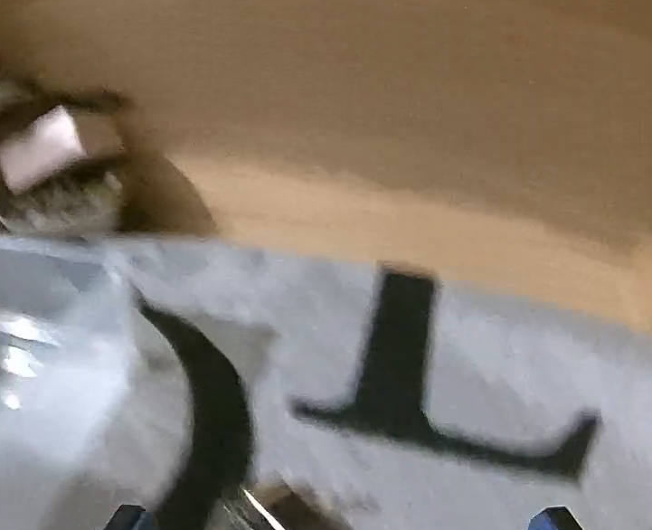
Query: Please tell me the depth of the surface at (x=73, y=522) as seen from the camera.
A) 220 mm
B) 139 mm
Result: A) 220 mm
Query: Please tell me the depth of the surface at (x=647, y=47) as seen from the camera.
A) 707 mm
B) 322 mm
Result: B) 322 mm
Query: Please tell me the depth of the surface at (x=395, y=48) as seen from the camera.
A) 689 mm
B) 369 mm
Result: B) 369 mm
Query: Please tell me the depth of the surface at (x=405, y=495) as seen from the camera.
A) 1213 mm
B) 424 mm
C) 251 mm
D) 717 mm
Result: C) 251 mm
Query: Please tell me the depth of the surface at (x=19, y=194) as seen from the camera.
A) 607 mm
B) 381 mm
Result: B) 381 mm
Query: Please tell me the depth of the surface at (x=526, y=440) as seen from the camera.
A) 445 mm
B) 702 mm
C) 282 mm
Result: C) 282 mm
